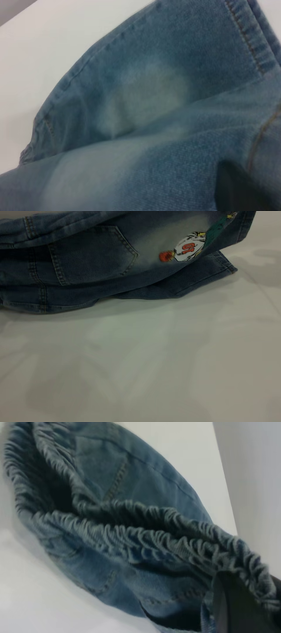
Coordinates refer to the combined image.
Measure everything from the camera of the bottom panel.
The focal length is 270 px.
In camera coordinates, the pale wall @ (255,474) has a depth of 63.3 centimetres.
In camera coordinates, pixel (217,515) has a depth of 59.1 centimetres.
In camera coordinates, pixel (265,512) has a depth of 71.7 centimetres.
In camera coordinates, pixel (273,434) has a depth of 52.8 centimetres.
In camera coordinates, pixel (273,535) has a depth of 77.4 centimetres.
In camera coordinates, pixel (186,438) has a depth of 43.5 centimetres.
